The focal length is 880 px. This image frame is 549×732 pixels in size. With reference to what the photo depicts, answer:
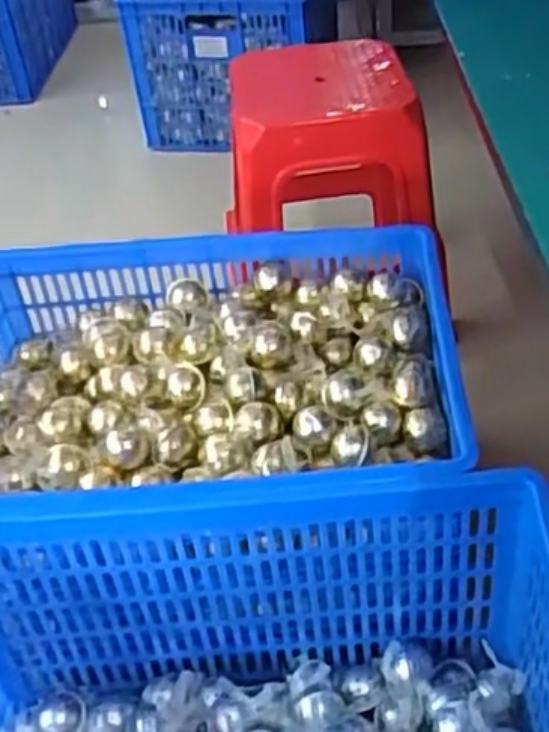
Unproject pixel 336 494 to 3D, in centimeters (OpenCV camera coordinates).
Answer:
(6.7, 13.5, 94.6)

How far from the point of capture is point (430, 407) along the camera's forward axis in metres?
1.140

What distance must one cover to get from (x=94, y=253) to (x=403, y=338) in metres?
0.485

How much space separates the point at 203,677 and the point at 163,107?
1.710 meters

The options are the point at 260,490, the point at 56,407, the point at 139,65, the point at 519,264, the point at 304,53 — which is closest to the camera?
the point at 260,490

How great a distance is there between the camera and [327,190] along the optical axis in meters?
1.957

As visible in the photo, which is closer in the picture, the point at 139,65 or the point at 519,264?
the point at 519,264

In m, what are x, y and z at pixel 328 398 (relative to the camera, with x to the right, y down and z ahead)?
(0.072, 0.041, 1.155)

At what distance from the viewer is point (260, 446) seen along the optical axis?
42.87 inches

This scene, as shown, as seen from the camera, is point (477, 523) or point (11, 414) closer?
point (477, 523)

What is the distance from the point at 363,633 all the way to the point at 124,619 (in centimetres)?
28.9

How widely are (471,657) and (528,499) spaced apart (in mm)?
295

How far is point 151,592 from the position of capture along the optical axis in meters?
1.065

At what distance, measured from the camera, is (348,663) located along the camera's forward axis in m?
1.136

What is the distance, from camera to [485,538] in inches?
39.50

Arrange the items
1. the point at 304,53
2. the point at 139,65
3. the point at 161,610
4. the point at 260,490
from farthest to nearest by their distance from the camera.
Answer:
the point at 139,65, the point at 304,53, the point at 161,610, the point at 260,490

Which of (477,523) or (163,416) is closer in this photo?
(477,523)

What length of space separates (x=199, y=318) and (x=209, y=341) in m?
0.066

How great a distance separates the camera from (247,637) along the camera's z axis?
1.126 meters

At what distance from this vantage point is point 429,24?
2.738 meters

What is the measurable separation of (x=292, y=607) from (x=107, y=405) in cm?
34.5

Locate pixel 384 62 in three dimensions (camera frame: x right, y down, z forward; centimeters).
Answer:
(20.9, -58.3, 164.1)

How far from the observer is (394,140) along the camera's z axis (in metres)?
1.567
